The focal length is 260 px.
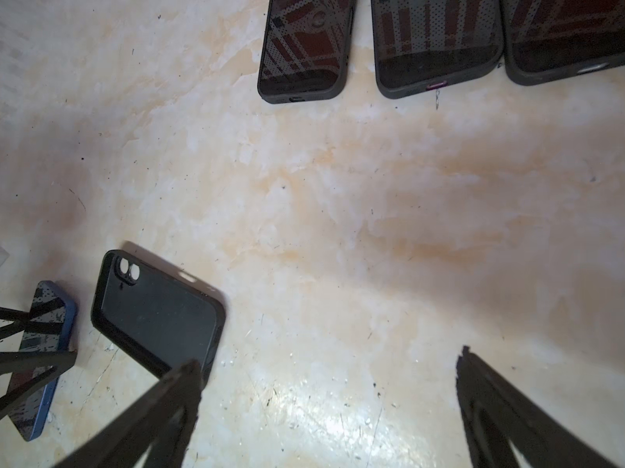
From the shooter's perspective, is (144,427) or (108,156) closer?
(144,427)

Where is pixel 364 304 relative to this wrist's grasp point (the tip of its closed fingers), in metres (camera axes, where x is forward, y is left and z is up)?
(0.073, -0.029, 0.006)

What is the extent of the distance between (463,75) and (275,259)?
0.551ft

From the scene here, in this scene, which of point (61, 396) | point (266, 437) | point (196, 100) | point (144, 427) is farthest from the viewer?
point (61, 396)

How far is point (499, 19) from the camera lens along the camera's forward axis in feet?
0.47

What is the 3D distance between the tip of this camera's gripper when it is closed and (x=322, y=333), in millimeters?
85

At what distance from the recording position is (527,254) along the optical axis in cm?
13.4

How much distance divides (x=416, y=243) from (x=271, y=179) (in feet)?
0.39

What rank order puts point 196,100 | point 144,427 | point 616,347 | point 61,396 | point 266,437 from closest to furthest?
point 144,427 < point 616,347 < point 266,437 < point 196,100 < point 61,396

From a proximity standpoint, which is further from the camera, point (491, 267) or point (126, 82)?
point (126, 82)

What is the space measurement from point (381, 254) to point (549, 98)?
12.4 cm

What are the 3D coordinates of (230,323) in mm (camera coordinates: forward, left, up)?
(212, 63, -66)

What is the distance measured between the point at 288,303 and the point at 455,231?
11.9 centimetres

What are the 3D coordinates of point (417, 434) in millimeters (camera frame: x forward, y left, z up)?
(149, -61, -108)

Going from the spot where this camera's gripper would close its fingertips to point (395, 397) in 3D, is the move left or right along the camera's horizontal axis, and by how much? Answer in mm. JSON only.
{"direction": "right", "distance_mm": 45}

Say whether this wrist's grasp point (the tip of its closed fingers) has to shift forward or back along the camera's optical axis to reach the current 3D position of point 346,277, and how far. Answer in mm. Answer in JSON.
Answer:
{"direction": "forward", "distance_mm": 80}

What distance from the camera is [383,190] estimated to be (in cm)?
17.0

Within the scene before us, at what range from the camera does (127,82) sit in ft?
1.00

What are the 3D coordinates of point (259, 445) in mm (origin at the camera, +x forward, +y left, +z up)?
(191, 36, -140)

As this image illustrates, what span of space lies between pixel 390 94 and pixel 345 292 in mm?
128

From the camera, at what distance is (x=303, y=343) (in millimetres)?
184

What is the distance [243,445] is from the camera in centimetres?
19.6

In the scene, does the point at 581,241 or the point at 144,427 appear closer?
the point at 144,427

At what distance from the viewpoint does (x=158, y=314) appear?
244mm

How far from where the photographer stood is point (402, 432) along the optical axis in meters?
0.15

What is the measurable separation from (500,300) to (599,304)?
42 millimetres

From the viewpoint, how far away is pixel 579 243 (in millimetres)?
125
